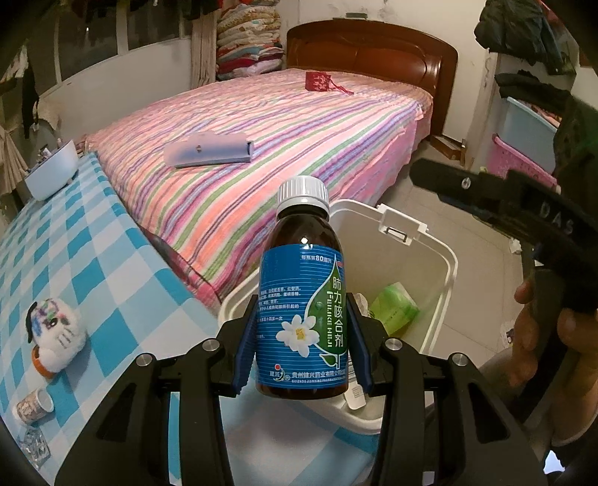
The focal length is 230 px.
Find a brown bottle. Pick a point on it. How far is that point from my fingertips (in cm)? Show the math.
Where the fingertips would meet: pixel (300, 306), depth ~ 13.1 cm
Brown bottle: pixel (302, 299), depth ~ 9.0 cm
Forward = object depth - fingertip depth = 9.0 - 13.1 = -4.1 cm
Right of the fingertips ~ 0.1 cm
Down from the fingertips ~ -1.4 cm
Distance = sqrt(forward**2 + right**2 + down**2) = sqrt((-4.1)**2 + 0.1**2 + (-1.4)**2) = 4.3 cm
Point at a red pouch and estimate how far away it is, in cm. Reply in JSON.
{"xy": [319, 80], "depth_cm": 83.0}
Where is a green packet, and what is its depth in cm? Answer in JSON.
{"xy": [394, 308], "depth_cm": 24.9}
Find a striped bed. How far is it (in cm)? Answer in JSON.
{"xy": [284, 150], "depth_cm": 39.1}
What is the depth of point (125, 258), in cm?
22.3
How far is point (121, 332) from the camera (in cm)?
16.1
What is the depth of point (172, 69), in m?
1.76
